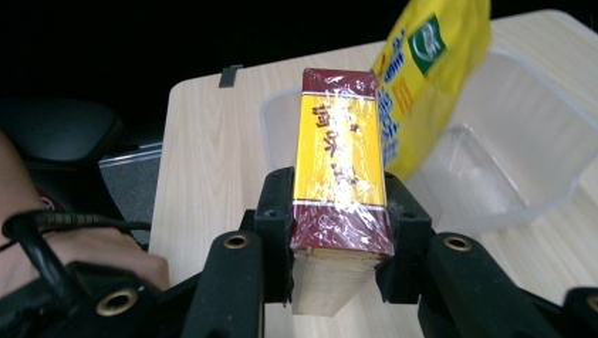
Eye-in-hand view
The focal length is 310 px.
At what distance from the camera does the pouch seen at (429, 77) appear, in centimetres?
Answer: 16.0 cm.
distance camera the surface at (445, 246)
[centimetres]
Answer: 6.9 cm.
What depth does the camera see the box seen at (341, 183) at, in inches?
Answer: 3.2 in.
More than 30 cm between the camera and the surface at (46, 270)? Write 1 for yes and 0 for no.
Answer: 0
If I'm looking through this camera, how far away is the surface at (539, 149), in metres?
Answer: 0.268 m.
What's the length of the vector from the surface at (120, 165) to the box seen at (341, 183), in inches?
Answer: 54.6 in.
